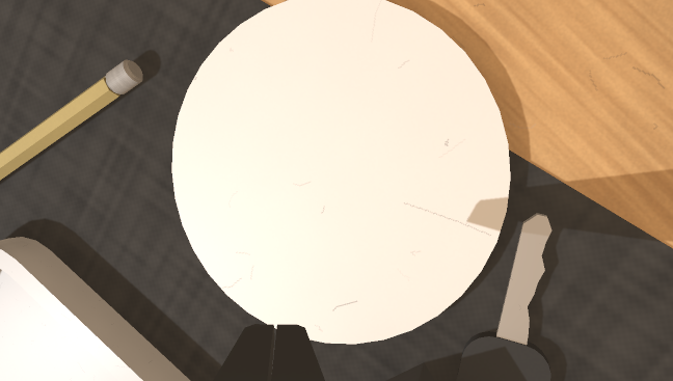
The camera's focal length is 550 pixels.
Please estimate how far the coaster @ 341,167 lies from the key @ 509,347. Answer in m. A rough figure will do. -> 0.06
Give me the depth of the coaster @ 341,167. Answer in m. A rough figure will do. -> 0.15
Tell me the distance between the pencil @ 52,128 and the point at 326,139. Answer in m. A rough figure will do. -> 0.09
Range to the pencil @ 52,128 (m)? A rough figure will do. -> 0.17
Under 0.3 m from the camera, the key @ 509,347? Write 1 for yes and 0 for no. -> 1
